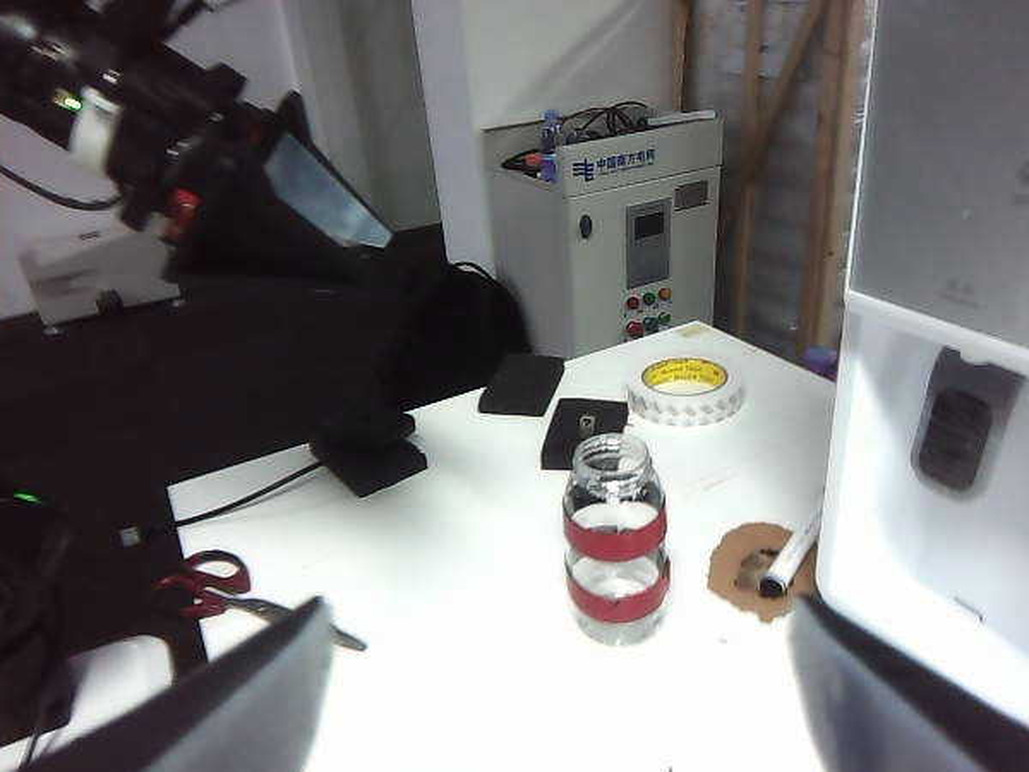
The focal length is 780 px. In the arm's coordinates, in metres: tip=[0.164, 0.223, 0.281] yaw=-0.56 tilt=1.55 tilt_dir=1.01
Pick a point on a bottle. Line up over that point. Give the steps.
Bottle: pixel (616, 561)
Going straight down, the gripper lands: below the image
Gap right in the image ~ 0.037 m
Gap up in the image ~ 0.277 m
Image right, in the arm's axes = (cos(yaw), sin(yaw)) = (cos(-0.56), sin(-0.56)) = (0.847, -0.531)
Image up, in the arm's axes = (-sin(yaw), cos(yaw)) = (0.531, 0.847)
Move = gap right * image right + gap up * image up = 0.037 * (0.847, -0.531) + 0.277 * (0.531, 0.847) = (0.178, 0.215) m
Target = tip + move = (0.164, 0.223) + (0.178, 0.215) = (0.342, 0.438) m
Length of the move = sqrt(0.178**2 + 0.215**2) = 0.279 m
Lined up before moving (within 0.02 m)? 0.279 >= 0.02, so no
